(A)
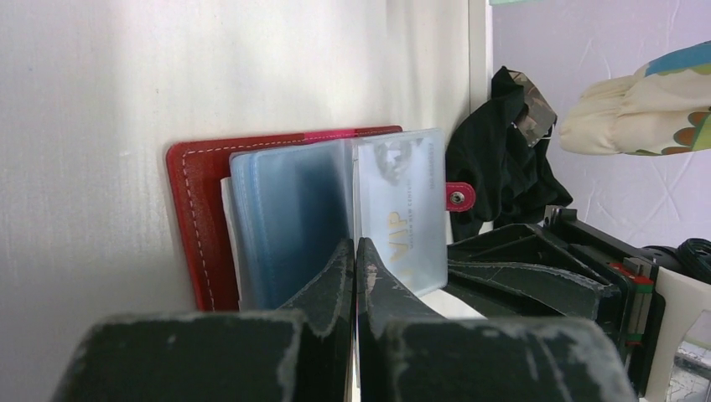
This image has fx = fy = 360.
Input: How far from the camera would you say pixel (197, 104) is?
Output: Pixel (197, 104) sits about 0.106m away.
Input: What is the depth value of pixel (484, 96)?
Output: I'd say 0.413m.
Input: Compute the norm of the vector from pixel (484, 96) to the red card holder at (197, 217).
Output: approx 0.383m
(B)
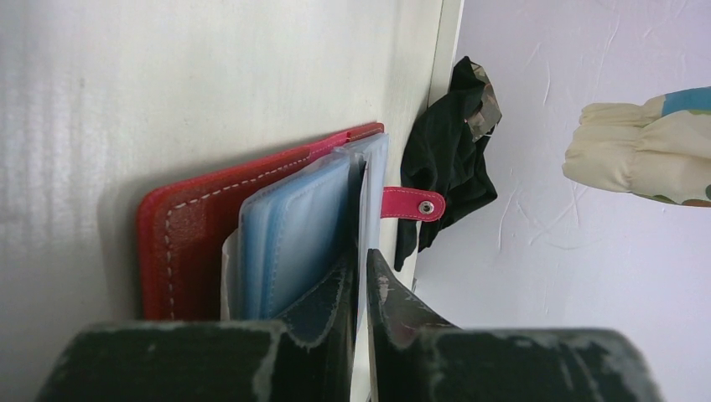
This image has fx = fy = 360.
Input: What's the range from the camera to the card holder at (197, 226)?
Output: 0.069m, roughly.
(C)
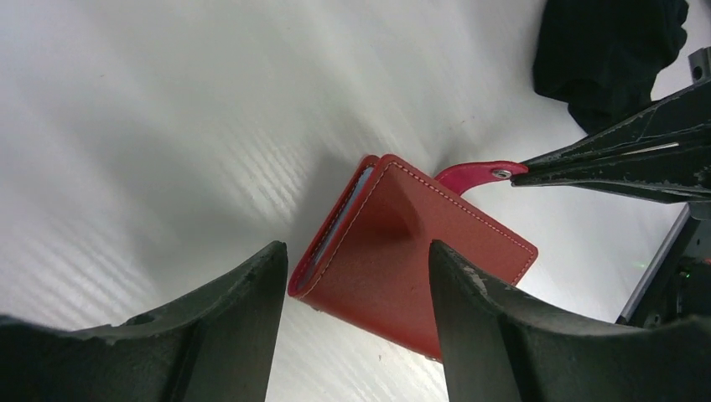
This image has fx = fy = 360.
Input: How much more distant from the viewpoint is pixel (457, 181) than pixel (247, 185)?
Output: About 0.042m further away.
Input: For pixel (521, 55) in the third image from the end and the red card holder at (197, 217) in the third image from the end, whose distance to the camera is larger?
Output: I'd go with pixel (521, 55) in the third image from the end.
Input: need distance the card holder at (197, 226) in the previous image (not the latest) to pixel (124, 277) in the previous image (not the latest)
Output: It's about 0.015m.
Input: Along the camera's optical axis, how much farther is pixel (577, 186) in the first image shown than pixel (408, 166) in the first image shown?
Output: That's about 0.401m.
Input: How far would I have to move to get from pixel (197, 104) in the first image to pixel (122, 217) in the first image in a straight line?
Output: approx 0.039m
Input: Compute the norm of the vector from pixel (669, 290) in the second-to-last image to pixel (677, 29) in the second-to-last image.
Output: They're about 0.391m apart.
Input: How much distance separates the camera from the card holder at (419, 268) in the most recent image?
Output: I'd estimate 0.164m.
